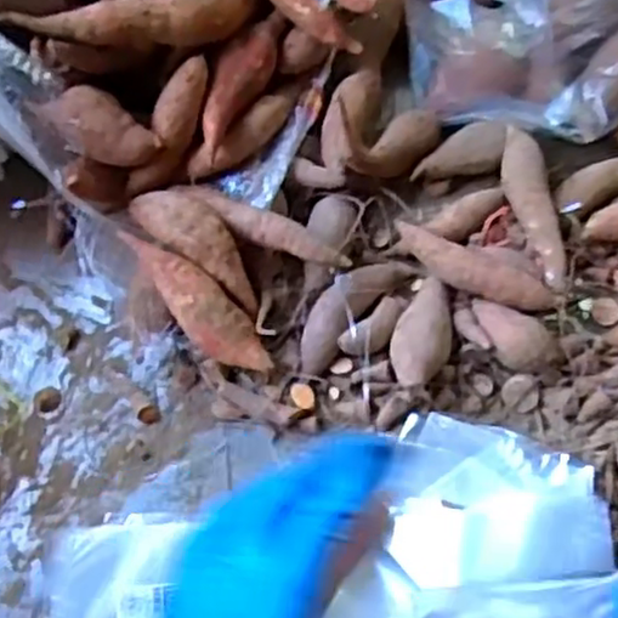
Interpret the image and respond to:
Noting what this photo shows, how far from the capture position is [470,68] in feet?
2.042

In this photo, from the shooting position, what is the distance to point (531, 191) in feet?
2.013

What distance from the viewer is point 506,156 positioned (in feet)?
2.055

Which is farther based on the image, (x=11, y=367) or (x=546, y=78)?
(x=546, y=78)

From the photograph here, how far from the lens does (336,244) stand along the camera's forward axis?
0.591 metres

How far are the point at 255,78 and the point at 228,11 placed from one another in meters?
0.046

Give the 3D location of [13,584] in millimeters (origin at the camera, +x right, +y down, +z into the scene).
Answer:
(-188, 175, 504)

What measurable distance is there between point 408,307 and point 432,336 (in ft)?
0.123

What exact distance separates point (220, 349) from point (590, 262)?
286 millimetres

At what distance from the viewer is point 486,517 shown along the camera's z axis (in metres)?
0.507

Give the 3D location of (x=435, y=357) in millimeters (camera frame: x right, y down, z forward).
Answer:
(85, 34, 558)

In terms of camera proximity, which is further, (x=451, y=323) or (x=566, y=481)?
(x=451, y=323)

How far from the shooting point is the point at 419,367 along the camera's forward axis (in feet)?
1.794

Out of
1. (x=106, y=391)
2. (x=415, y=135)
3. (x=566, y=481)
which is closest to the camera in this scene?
(x=566, y=481)

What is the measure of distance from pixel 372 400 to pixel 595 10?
1.040 feet

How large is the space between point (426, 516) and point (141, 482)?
0.622 feet

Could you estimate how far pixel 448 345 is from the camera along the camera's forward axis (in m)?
0.566

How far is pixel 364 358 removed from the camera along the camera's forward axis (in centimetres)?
55.4

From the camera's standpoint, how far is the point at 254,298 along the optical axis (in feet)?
1.877

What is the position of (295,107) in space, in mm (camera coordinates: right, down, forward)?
(-10, -146, 622)

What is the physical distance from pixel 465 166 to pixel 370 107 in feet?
0.278

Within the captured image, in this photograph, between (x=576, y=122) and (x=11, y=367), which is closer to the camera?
(x=11, y=367)

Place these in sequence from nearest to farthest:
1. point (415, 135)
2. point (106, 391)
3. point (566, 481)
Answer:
1. point (566, 481)
2. point (106, 391)
3. point (415, 135)
